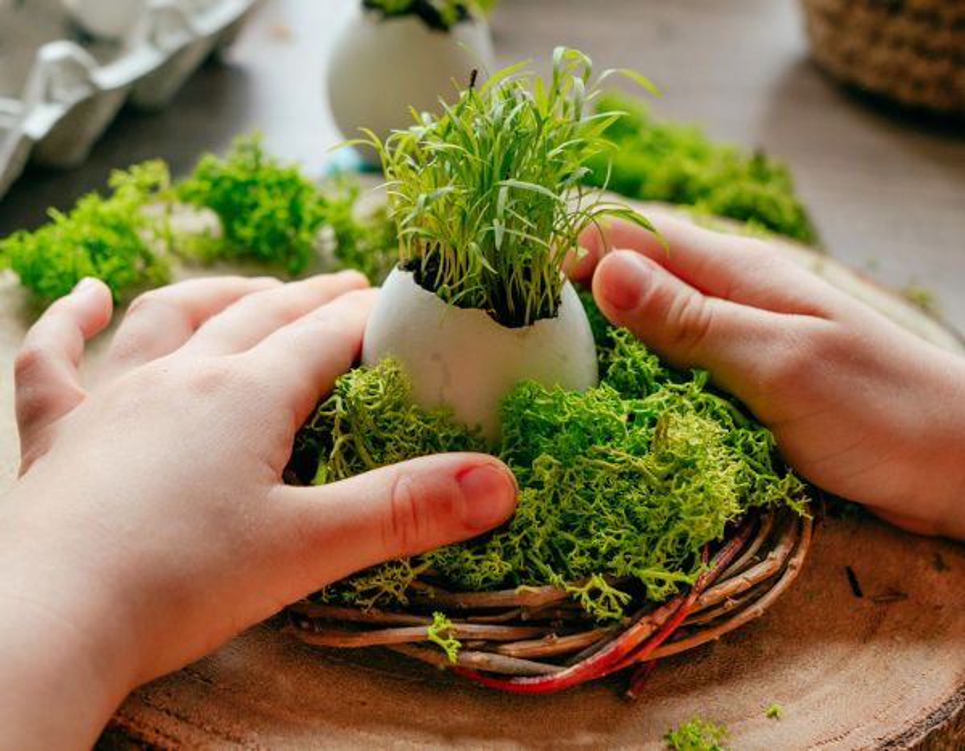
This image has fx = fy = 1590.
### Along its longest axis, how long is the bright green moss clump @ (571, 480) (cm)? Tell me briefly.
Looks like 9.7 centimetres.

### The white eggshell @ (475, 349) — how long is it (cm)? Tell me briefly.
4.5 centimetres.

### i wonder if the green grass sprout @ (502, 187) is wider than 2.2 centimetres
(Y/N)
Y

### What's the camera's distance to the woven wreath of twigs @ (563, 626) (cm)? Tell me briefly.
The depth is 30.3 centimetres.

